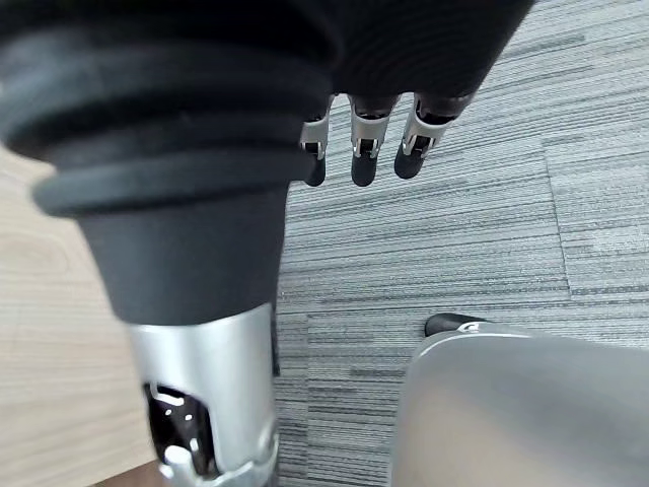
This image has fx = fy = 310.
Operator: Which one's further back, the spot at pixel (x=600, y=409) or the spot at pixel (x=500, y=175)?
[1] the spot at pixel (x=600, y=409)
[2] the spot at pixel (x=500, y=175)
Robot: 2
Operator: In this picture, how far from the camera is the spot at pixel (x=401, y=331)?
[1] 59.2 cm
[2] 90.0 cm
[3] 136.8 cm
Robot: 1
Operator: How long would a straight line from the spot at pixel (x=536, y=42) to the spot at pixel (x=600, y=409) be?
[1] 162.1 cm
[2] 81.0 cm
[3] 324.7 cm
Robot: 2
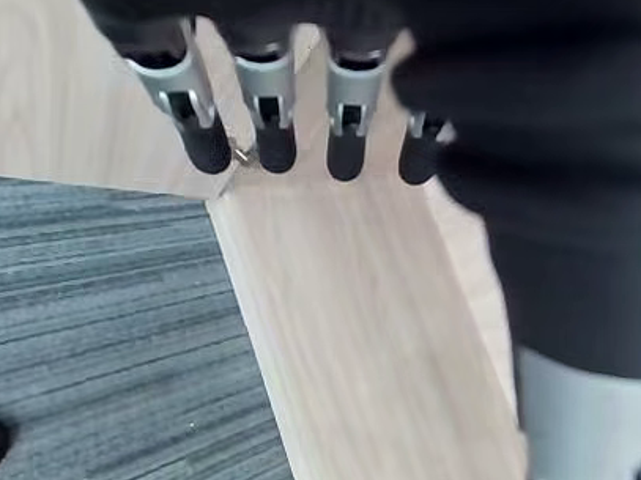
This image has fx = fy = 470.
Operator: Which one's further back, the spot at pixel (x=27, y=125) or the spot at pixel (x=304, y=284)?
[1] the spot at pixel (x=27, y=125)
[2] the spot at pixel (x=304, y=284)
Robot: 2
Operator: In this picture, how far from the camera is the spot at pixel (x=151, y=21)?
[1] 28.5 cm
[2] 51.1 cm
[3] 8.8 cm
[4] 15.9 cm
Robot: 3
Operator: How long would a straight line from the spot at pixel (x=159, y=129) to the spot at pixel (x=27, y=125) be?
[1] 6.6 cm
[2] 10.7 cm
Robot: 2
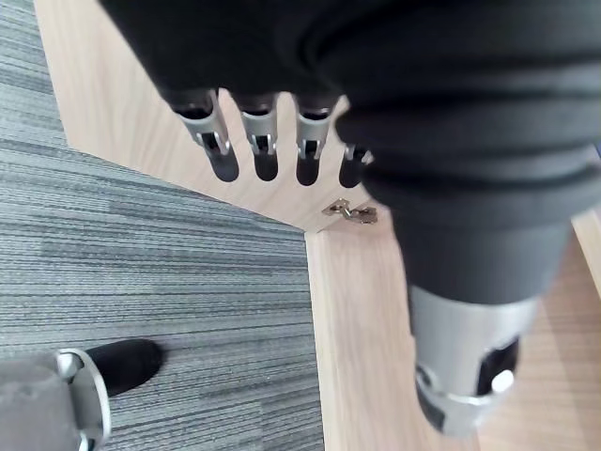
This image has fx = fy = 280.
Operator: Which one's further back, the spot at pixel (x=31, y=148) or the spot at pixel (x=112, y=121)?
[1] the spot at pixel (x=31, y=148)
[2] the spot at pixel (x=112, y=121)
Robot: 1
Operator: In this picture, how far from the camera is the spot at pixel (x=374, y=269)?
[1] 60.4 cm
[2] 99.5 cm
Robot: 1
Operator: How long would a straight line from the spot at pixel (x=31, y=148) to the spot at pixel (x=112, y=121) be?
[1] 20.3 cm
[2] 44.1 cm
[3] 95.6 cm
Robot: 1
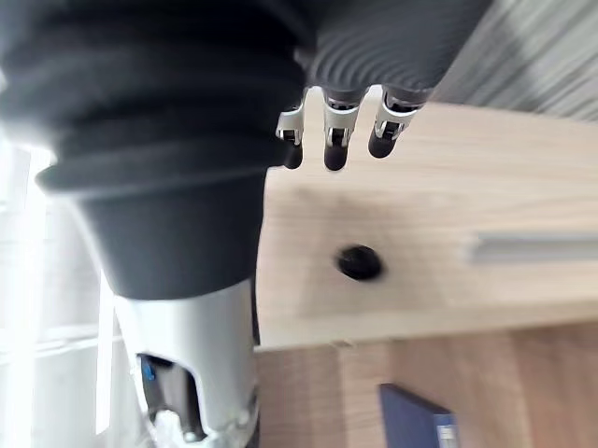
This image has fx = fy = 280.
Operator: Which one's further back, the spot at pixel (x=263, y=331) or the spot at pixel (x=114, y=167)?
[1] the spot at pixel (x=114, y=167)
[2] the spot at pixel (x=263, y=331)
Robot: 2
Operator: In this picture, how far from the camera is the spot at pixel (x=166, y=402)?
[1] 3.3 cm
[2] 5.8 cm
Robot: 2
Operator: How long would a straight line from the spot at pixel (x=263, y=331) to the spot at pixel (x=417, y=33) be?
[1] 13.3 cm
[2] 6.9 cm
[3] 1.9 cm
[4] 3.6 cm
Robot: 1
